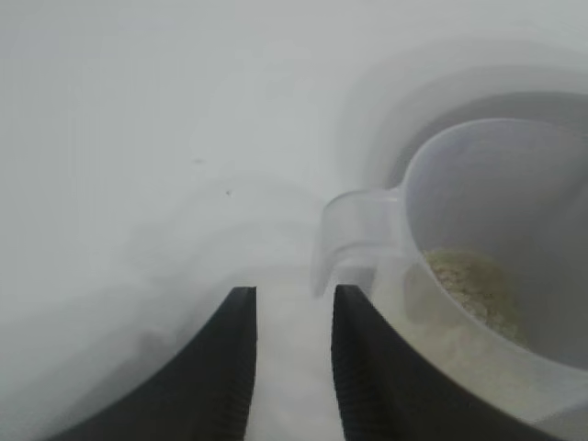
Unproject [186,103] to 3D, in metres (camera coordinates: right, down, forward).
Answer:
(-0.059, -0.055, 0.248)

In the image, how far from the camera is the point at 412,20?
0.31 meters

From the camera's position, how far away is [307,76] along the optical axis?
268mm

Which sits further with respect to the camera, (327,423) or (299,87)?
(299,87)

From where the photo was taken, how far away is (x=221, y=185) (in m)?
0.22

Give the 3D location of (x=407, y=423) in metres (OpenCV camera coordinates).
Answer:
(0.014, 0.028, 0.063)

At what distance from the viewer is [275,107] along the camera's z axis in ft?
0.82

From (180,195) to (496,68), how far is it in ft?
0.65

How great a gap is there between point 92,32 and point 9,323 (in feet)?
0.59

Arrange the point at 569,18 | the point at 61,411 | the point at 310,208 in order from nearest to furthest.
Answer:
the point at 61,411 → the point at 310,208 → the point at 569,18

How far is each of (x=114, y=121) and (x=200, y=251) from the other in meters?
0.09

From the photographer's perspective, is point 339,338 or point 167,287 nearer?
point 339,338

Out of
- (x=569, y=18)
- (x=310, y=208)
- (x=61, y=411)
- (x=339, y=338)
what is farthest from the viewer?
(x=569, y=18)

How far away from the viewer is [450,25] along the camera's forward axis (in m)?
0.31

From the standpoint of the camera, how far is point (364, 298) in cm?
10.8

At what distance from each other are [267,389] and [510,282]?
0.11 meters

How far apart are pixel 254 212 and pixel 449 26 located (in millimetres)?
192

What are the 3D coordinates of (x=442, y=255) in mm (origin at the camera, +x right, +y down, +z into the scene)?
(60, 20, 200)

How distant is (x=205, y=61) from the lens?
27.0cm

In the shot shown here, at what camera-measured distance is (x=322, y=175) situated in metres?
0.23

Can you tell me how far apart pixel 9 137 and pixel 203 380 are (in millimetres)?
202

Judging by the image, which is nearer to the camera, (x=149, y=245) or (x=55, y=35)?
(x=149, y=245)

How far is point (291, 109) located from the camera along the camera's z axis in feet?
0.82
